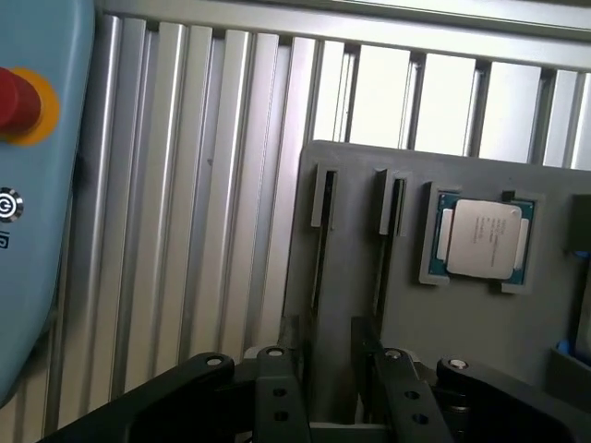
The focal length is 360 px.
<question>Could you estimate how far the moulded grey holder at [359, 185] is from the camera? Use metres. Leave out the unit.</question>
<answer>0.21</answer>
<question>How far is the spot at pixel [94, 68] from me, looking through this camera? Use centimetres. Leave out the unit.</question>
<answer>22</answer>
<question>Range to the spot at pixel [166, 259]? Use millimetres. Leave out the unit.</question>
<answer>226</answer>
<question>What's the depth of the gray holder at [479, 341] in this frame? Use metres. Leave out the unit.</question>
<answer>0.22</answer>
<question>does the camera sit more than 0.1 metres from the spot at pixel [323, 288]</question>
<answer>Yes.</answer>
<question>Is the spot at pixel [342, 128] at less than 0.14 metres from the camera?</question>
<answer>No.</answer>
